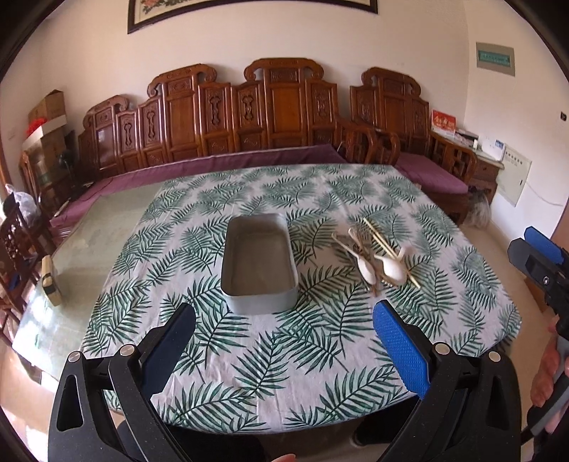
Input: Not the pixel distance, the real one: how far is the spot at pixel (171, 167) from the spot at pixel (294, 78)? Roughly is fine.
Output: They're about 99 cm apart.
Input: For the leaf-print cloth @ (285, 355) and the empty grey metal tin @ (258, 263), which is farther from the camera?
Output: That would be the empty grey metal tin.
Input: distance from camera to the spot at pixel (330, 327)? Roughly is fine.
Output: It's about 32 cm away.
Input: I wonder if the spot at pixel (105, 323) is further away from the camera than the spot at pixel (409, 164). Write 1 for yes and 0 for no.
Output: 0
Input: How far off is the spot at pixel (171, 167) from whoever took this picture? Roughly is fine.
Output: I'd say 120 cm.
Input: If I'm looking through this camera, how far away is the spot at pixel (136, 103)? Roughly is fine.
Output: Around 109 cm.
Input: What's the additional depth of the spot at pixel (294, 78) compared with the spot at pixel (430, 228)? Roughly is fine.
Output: Roughly 63 cm farther from the camera.
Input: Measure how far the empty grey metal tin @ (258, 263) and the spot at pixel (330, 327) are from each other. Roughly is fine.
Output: Around 19 cm.
